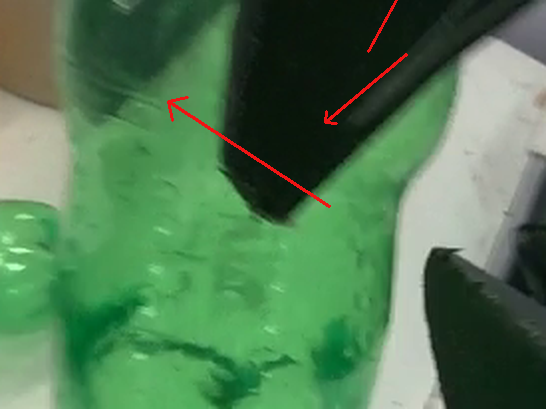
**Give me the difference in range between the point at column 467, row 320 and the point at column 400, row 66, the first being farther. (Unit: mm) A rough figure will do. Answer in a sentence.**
The point at column 467, row 320 is farther by 31 mm.

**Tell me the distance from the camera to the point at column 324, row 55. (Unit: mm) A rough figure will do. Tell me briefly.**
88 mm, roughly.

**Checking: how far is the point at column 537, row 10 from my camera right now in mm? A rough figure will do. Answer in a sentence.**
That's 737 mm.

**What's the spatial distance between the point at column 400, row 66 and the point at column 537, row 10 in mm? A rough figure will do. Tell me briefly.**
704 mm or so.

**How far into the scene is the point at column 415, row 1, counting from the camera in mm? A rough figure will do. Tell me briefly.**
Close to 93 mm.

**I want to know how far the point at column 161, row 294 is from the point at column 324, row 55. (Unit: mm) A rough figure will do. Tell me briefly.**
roughly 41 mm

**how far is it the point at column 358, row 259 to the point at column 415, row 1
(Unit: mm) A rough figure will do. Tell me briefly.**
Just about 38 mm.

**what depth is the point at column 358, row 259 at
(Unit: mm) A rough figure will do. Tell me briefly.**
Estimated at 112 mm.

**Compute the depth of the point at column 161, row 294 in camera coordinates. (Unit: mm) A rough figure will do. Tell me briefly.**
Depth: 107 mm.

